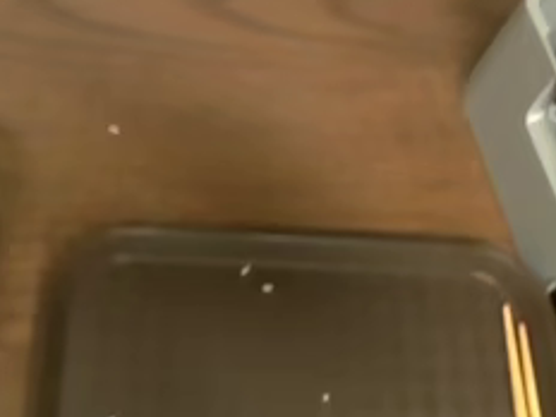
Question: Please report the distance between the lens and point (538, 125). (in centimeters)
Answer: 47.1

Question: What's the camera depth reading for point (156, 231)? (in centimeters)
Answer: 46.2

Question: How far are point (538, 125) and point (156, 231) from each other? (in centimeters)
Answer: 23.7

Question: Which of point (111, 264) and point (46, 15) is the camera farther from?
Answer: point (46, 15)

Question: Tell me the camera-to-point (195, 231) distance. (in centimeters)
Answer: 46.6

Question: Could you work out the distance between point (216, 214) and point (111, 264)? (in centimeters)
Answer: 7.1

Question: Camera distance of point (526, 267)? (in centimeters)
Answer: 48.1

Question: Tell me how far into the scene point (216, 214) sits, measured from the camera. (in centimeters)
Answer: 48.2

